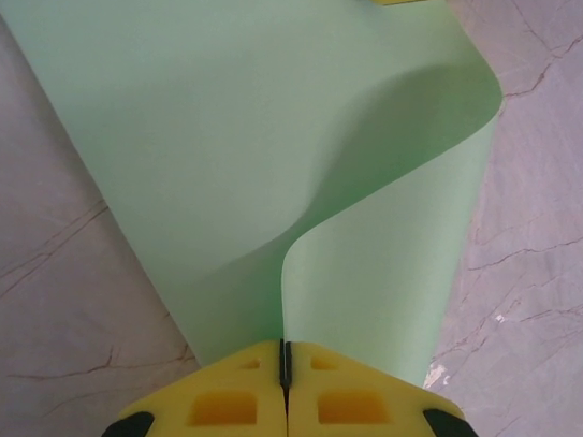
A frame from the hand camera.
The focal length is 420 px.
The table @ (x=20, y=270) sits 7.3 centimeters from the camera.
Relative to the camera, pixel (x=556, y=142) sits at a depth of 14.5 centimeters.
The camera sees pixel (x=157, y=297) at a depth of 8.5 centimeters.
Taking depth into account, the paper @ (x=224, y=130) and the table @ (x=20, y=270) are 4.6 centimeters apart.
